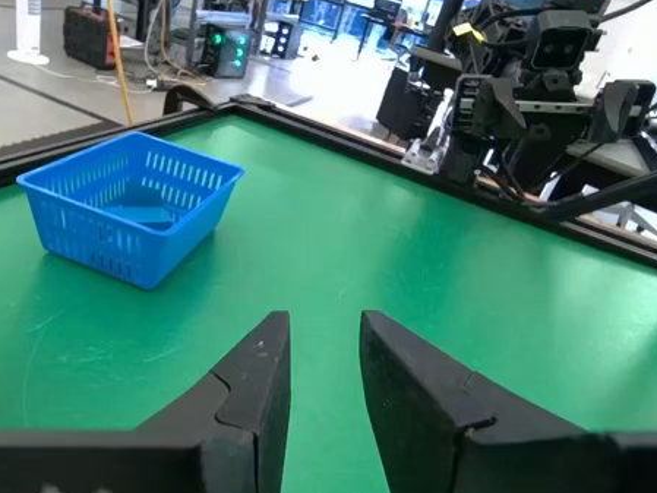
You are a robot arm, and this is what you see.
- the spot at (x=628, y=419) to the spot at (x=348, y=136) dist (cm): 56
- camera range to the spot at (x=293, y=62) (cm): 524
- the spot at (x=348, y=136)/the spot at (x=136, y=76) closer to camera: spot at (x=348, y=136)
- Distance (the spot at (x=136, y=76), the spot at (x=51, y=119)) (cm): 130
